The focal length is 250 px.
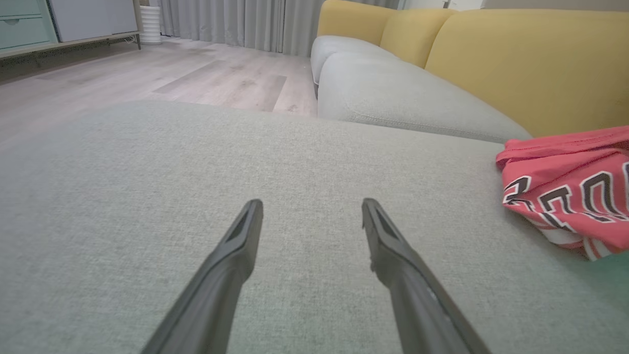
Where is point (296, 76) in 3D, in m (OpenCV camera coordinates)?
(-0.167, -0.920, 2.332)

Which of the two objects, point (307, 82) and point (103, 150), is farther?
point (307, 82)

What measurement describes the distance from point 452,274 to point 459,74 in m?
1.266

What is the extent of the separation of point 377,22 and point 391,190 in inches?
107.71

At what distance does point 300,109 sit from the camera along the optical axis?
1590 mm

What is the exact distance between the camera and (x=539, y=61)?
0.758m

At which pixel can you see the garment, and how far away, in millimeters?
[577, 191], 212 millimeters

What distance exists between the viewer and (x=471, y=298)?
6.50 inches

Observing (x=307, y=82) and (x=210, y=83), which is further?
(x=307, y=82)

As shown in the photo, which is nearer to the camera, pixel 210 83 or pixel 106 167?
pixel 106 167

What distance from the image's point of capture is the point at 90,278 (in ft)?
0.465

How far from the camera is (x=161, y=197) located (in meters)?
0.201

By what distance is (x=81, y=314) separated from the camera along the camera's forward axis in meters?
0.127

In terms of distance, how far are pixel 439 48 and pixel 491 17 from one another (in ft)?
1.152

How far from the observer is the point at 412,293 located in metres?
0.066

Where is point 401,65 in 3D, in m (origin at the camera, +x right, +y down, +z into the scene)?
(0.408, -0.522, 1.195)

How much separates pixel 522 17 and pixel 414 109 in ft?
2.203

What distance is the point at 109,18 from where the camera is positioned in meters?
1.936
